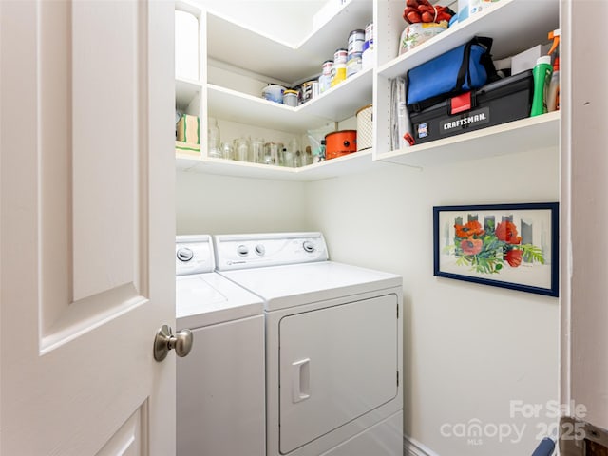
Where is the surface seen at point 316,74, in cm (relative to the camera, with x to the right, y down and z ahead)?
(9, -112, 202)

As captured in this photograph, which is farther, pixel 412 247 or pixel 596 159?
pixel 412 247

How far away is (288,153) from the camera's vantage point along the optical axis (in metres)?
2.09

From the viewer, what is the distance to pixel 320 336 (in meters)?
1.15

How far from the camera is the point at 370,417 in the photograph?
1.30 meters

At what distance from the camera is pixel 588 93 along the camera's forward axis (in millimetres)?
305

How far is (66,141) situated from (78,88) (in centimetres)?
8

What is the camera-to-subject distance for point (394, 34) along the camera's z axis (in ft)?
4.12

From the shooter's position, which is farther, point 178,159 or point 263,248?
point 263,248

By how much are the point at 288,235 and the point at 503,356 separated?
1.31 meters

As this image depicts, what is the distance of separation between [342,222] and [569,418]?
5.46 feet

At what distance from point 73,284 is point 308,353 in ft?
2.94

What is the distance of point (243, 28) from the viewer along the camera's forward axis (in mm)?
1533

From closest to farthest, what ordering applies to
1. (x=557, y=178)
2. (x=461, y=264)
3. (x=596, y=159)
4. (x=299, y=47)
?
(x=596, y=159)
(x=557, y=178)
(x=461, y=264)
(x=299, y=47)

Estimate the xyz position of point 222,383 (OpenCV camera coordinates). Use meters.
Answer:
(-0.28, 0.53, 0.94)

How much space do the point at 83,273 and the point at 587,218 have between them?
0.67 metres

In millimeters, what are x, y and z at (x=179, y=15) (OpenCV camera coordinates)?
(-609, -1035, 1343)

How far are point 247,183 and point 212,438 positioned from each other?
1528 millimetres

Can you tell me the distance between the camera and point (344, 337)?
1.22 metres

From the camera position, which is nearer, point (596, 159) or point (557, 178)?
point (596, 159)

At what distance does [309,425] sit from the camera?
1112mm

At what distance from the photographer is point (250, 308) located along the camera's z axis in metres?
1.01

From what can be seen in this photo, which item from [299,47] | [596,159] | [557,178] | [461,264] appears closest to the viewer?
[596,159]
